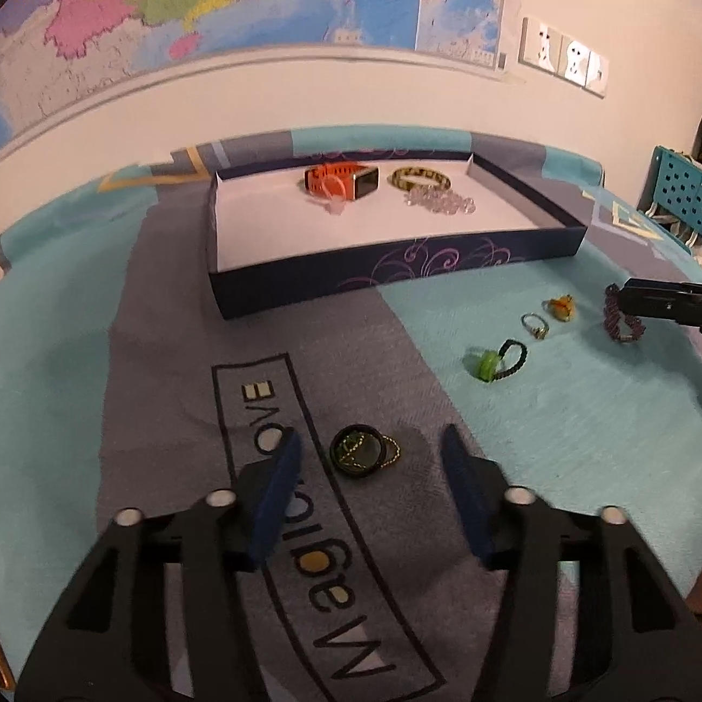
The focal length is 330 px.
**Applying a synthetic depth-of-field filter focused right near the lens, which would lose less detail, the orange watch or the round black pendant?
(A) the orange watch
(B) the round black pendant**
B

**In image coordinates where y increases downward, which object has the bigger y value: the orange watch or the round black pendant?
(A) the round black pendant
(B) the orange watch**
A

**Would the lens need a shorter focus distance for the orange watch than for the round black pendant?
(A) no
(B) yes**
A

